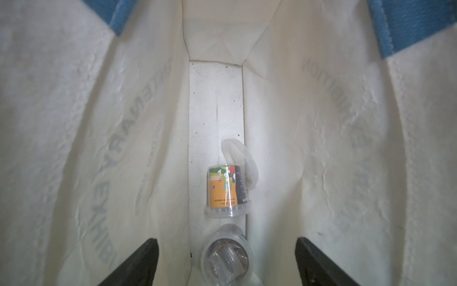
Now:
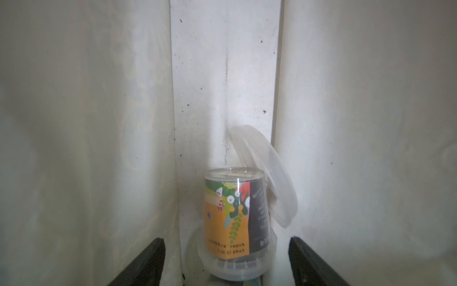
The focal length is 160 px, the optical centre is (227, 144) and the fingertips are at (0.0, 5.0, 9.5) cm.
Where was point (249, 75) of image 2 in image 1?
[229, 117]
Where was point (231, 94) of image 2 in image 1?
[220, 126]
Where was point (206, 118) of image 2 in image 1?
[206, 140]
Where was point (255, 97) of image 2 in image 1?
[233, 128]
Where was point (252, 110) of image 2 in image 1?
[232, 134]
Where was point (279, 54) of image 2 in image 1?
[243, 106]
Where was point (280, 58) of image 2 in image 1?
[244, 108]
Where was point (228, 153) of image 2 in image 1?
[219, 160]
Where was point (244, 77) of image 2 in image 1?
[226, 118]
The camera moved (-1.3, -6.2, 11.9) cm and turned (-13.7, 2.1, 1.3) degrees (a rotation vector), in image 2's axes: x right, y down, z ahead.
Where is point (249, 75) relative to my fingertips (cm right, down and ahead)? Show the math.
Match in image 1: (229, 117)
Lens distortion: small, but non-square pixels can throw off triangulation
Estimated depth ≈ 15.5 cm
Right of the camera ≈ 2.2 cm
Down from the camera ≈ -6.2 cm
Offset = (right, down, depth) − fingertips = (2.2, -6.2, 15.5) − (0.0, 5.0, 9.5) = (2.2, -11.2, 6.0) cm
Would the fingertips close on that exact spot? no
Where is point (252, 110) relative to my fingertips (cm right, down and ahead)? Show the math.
Match in image 1: (232, 134)
Lens distortion: small, but non-square pixels can throw off triangulation
Estimated depth ≈ 15.9 cm
Right of the camera ≈ 2.5 cm
Down from the camera ≈ -3.2 cm
Offset = (right, down, depth) − fingertips = (2.5, -3.2, 15.9) − (0.0, 5.0, 9.5) = (2.5, -8.2, 6.4) cm
Would the fingertips close on that exact spot? no
